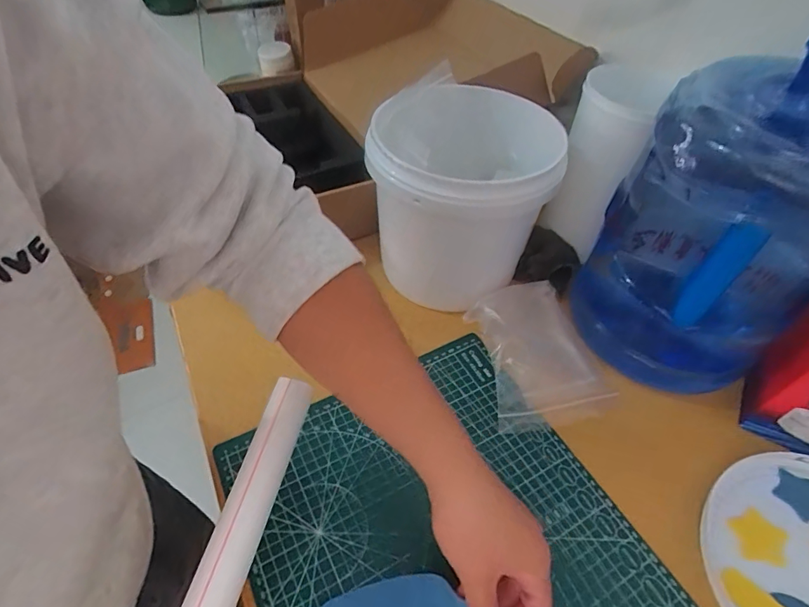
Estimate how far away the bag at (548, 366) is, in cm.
48.3
